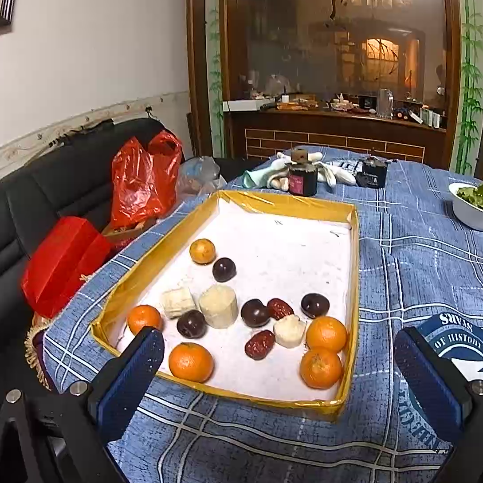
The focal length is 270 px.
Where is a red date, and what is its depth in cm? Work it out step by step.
Position in the image: (259, 345)
Edges: (249, 357), (271, 332)
Span in the image = sqrt((271 - 249)^2 + (357 - 332)^2) = 33 px
Actual span: about 2.9 cm
Distance from the camera = focal length * actual span / span in the image = 270 * 2.9 / 33 = 23.7 cm
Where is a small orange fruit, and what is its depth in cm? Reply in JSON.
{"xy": [321, 367], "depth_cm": 19.3}
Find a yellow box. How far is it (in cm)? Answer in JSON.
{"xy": [124, 295], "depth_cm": 25.1}
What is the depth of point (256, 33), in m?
1.291
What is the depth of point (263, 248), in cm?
37.5
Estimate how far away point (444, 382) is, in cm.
6.5
